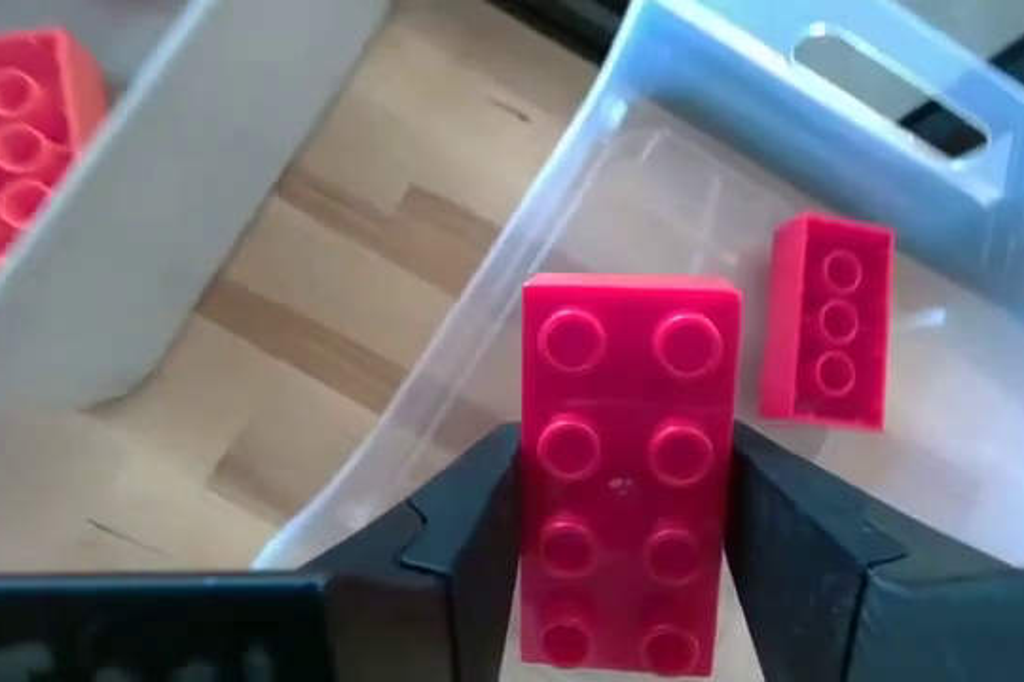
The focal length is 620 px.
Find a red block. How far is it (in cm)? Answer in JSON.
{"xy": [831, 252], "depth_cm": 19.3}
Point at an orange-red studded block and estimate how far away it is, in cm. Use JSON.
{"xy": [23, 76], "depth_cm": 16.5}
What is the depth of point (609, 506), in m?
0.093
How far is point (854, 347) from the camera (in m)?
0.192
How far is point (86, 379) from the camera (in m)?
0.155
